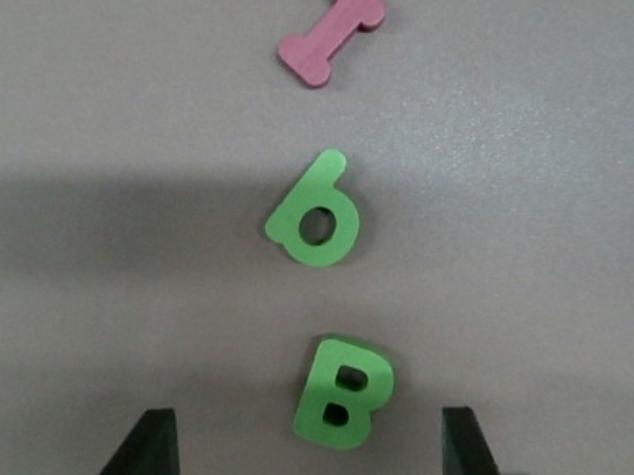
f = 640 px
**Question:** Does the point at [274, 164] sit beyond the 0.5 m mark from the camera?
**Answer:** no

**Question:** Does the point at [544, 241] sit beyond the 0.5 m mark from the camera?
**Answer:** no

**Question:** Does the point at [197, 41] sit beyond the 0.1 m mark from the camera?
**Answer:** yes

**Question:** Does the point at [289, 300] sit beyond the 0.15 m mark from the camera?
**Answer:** yes

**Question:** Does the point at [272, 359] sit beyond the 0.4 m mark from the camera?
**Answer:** no

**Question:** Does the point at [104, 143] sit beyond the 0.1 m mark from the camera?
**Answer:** yes

